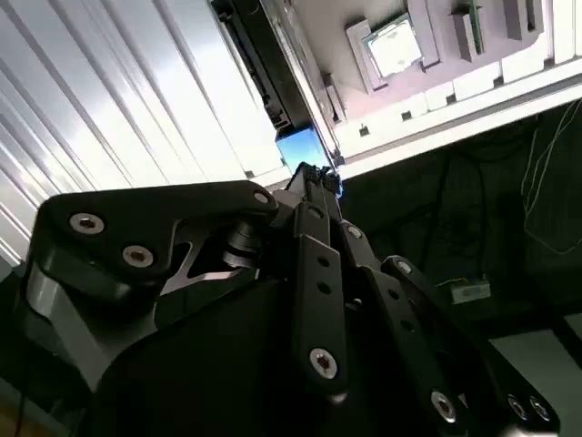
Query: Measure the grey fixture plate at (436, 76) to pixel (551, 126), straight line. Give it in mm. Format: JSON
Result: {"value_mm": 1070}
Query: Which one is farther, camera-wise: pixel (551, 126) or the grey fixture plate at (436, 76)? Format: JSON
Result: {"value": "pixel (551, 126)"}
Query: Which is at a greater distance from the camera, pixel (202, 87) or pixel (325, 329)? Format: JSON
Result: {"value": "pixel (202, 87)"}
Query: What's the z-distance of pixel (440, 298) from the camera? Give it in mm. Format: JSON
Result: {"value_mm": 115}
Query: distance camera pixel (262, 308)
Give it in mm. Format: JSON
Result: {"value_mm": 81}
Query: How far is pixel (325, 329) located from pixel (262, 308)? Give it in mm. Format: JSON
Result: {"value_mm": 16}
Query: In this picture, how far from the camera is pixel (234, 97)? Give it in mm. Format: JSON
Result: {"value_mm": 324}
